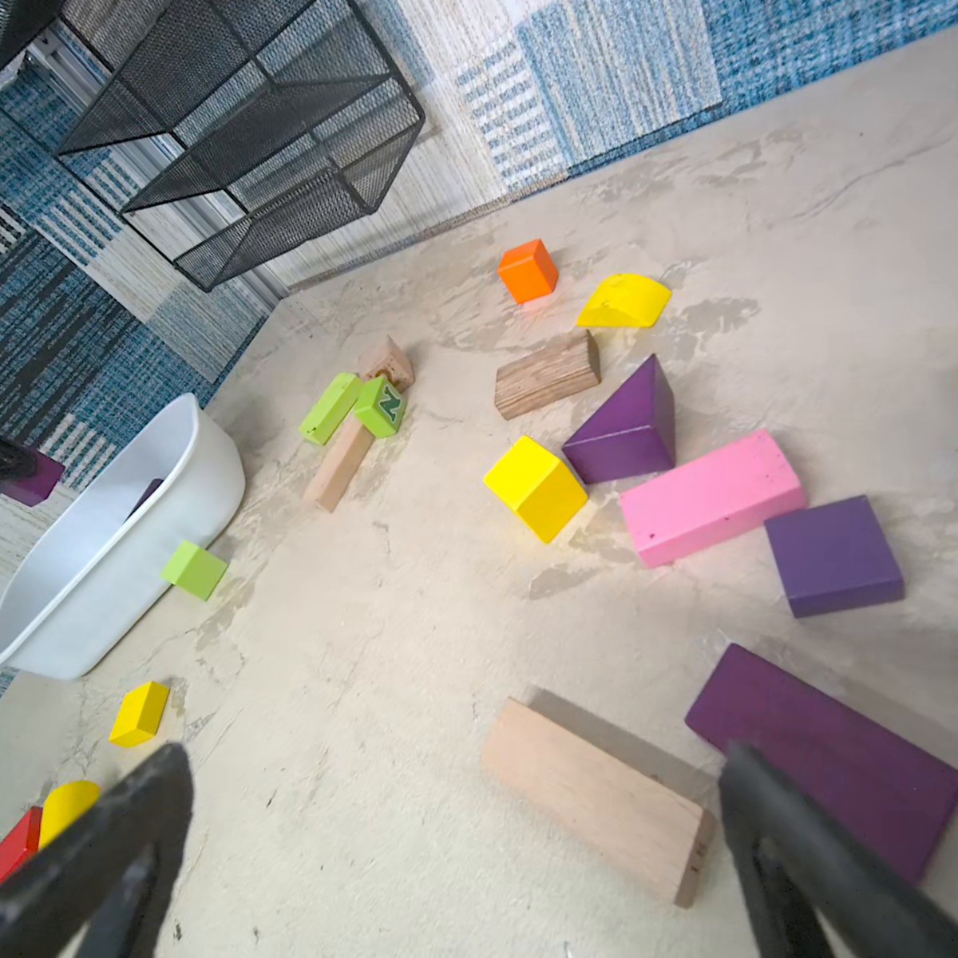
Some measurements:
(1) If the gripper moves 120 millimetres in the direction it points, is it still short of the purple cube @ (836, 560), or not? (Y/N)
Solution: N
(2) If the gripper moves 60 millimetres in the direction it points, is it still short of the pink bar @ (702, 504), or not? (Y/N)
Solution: Y
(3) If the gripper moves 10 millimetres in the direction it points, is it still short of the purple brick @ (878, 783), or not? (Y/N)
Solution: Y
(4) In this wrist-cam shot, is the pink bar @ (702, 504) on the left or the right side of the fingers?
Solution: right
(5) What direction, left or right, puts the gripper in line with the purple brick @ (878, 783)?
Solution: right
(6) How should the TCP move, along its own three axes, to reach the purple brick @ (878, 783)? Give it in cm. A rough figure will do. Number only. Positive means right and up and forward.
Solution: (11, -4, 3)
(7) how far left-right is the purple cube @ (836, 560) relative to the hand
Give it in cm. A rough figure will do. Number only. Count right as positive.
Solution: 12
